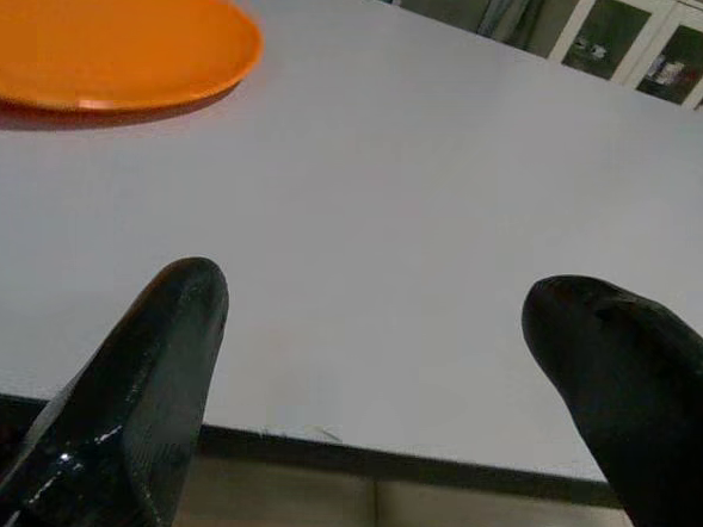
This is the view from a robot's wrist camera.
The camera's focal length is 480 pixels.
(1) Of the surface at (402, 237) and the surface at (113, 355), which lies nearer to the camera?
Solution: surface at (113, 355)
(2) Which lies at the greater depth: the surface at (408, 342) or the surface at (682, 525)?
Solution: surface at (408, 342)
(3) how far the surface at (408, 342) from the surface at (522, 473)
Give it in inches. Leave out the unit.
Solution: 2
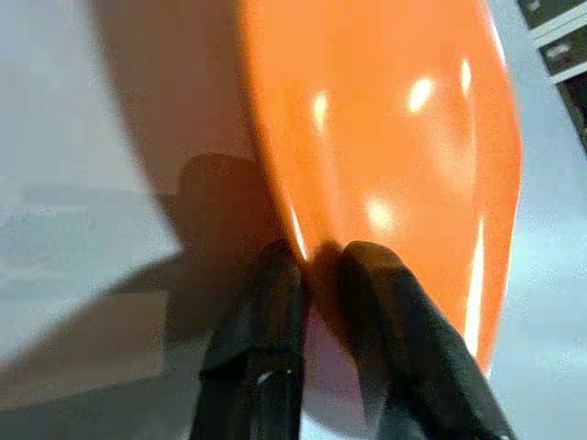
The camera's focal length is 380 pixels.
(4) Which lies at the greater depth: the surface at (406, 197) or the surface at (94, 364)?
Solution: surface at (406, 197)
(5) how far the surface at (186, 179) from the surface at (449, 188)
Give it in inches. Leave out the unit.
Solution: 5
